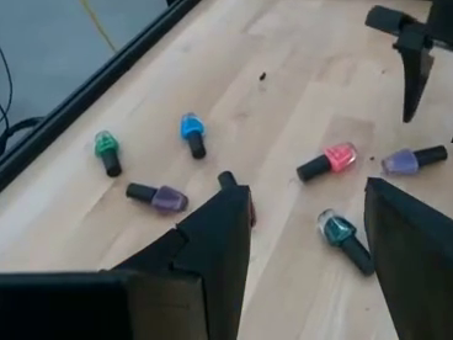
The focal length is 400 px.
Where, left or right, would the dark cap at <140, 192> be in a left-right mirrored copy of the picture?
Right.
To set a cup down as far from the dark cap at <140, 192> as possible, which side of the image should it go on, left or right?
Right.
